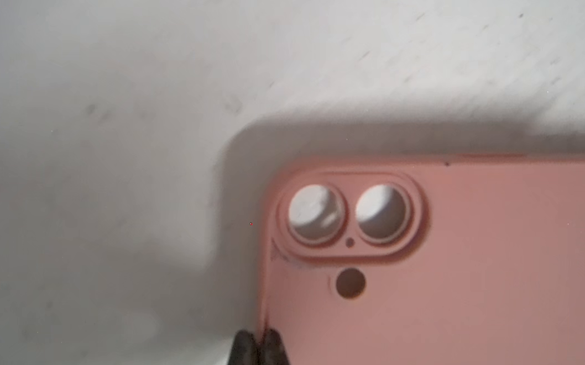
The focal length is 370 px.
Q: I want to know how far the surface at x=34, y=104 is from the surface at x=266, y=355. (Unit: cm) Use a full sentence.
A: distance from the surface at x=34, y=104 to the surface at x=266, y=355 is roughly 7.6 cm
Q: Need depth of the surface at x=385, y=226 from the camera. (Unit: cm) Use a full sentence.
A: The camera sees the surface at x=385, y=226 at a depth of 10.5 cm.
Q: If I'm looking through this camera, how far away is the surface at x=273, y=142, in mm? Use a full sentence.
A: In this image, the depth of the surface at x=273, y=142 is roughly 96 mm.
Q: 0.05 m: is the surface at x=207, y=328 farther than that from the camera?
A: yes
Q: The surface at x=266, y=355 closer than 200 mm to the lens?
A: yes
